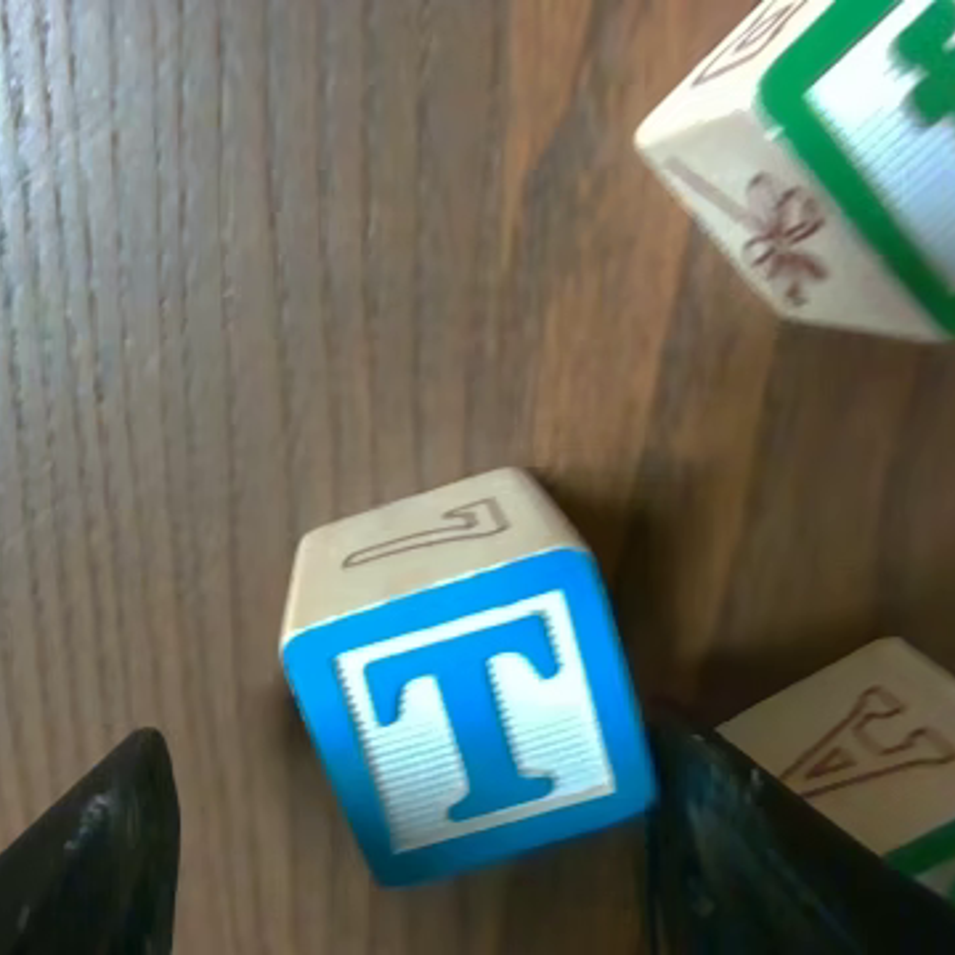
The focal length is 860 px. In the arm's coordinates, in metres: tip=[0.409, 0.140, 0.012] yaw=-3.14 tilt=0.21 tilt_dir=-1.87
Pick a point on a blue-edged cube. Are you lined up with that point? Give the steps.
Blue-edged cube: at (452, 645)
Spot straight below the gripper: (379, 790)
Offset right in the picture ~ 0.006 m
Offset up in the picture ~ 0.022 m
Picture right, in the arm's axes = (cos(yaw), sin(yaw)) = (cos(-3.14), sin(-3.14)) = (-1.000, -0.002)
Picture up, in the arm's axes = (-sin(yaw), cos(yaw)) = (0.002, -1.000)
Move = offset right * picture right + offset up * picture up = 0.006 * (-1.000, -0.002) + 0.022 * (0.002, -1.000) = (-0.006, -0.022) m
Target = tip + move = (0.409, 0.140) + (-0.006, -0.022) = (0.403, 0.118) m
Length of the move = sqrt((-0.006)**2 + (-0.022)**2) = 0.023 m
Lined up (within 0.02 m)? 0.023 >= 0.02, so no
